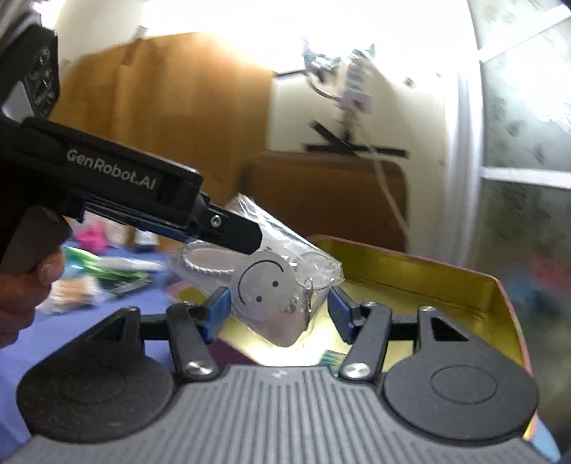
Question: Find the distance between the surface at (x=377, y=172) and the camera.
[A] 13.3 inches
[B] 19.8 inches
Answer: [B] 19.8 inches

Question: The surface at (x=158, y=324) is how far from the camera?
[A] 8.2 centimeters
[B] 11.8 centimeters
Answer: [A] 8.2 centimeters

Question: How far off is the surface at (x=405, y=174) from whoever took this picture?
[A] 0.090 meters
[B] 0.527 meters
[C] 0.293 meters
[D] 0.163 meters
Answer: [B] 0.527 meters

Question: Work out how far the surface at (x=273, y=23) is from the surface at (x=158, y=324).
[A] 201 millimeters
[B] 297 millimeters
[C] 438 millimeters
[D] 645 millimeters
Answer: [D] 645 millimeters

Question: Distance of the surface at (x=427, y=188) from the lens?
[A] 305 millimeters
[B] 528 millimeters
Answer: [B] 528 millimeters

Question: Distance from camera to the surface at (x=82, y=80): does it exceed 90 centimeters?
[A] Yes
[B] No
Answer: [B] No

